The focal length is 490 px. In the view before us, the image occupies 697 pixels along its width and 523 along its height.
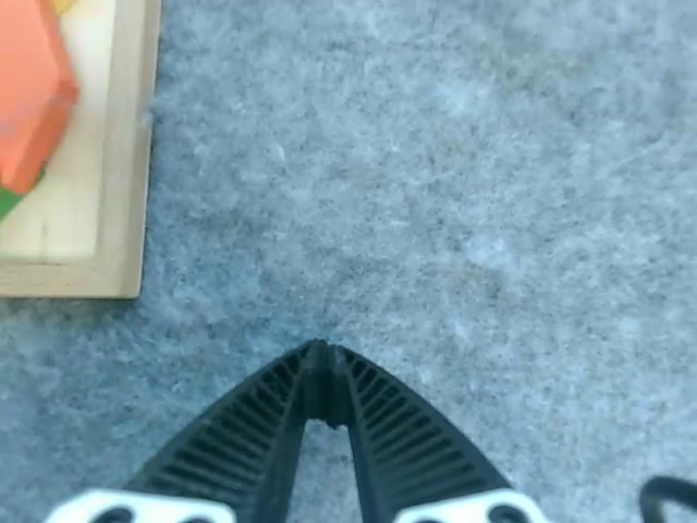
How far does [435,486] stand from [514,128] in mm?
97

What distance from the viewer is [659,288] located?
12.8 centimetres

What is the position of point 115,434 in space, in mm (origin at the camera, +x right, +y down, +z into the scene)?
(-68, 48, 137)

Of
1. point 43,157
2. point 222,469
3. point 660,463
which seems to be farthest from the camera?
point 43,157

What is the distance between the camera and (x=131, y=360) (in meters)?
0.139

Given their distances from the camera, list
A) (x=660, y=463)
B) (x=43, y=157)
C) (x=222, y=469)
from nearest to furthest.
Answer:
1. (x=222, y=469)
2. (x=660, y=463)
3. (x=43, y=157)

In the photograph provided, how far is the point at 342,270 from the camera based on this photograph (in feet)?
0.445

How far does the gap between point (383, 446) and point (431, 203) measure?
69 mm

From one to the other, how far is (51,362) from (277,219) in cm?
7.7

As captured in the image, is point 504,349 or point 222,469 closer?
point 222,469

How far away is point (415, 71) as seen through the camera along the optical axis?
0.141 metres

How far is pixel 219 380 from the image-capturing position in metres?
0.136

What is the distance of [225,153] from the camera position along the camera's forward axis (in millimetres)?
143

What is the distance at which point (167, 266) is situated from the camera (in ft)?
0.464

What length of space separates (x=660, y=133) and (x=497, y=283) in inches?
2.37

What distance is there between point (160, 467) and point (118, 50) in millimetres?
119

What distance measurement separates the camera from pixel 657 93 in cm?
13.4

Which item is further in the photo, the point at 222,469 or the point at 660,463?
the point at 660,463

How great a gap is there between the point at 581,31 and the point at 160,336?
0.480 feet

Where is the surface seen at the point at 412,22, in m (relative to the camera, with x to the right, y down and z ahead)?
(0.015, -0.070, 0.143)

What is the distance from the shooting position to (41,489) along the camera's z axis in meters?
0.136

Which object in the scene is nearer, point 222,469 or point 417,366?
point 222,469

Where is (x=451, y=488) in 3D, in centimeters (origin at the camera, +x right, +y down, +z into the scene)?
(1.5, 3.8, 8.3)
